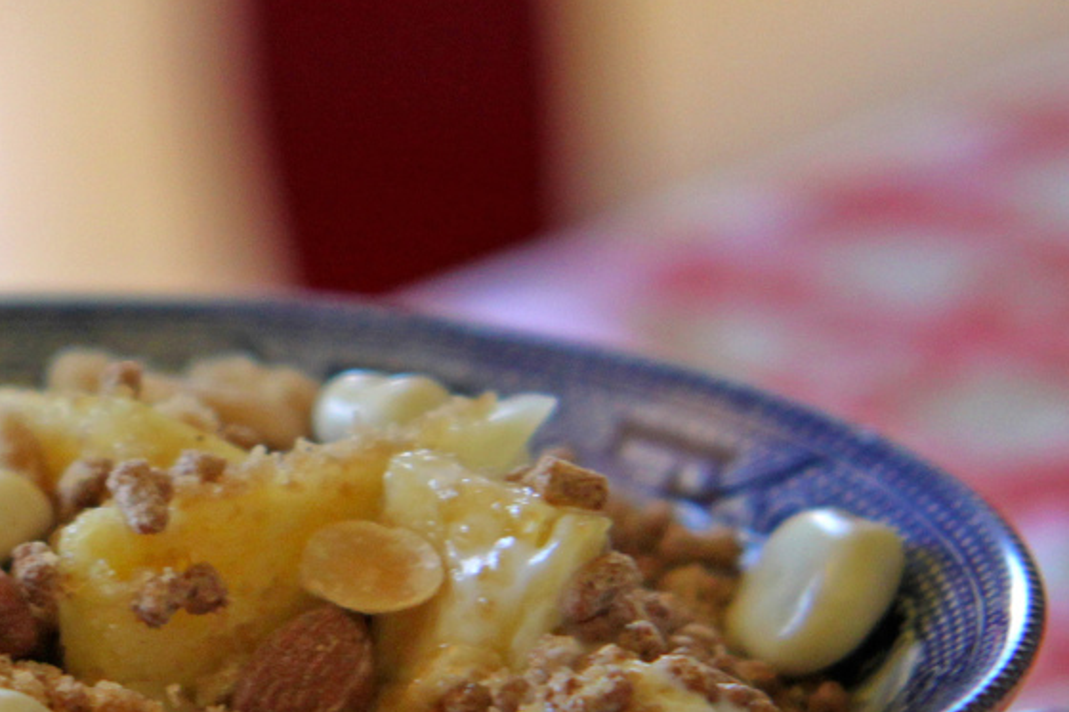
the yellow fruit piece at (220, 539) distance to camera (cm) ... 32.1
